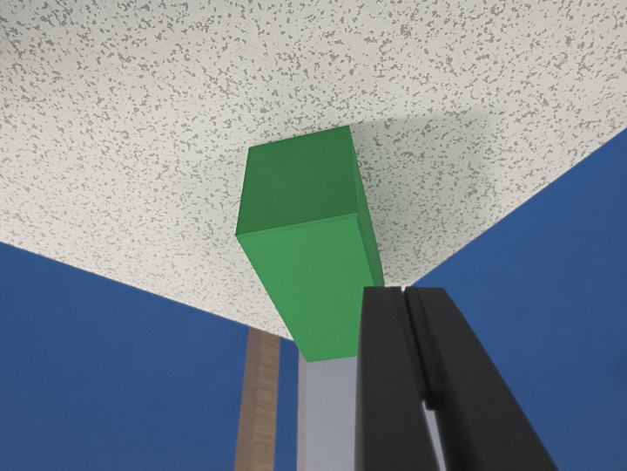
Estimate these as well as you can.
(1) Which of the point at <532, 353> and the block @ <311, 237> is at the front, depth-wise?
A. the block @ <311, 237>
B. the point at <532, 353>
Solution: A.
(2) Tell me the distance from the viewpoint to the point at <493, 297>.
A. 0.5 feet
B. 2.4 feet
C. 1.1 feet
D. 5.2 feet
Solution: D.
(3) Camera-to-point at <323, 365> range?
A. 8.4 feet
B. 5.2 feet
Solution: B.
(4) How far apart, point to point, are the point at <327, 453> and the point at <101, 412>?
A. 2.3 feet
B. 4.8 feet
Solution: B.
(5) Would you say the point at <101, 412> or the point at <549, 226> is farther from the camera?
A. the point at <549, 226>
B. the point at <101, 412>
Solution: B.
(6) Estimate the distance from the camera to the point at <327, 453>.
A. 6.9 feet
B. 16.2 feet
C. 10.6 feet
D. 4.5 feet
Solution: D.
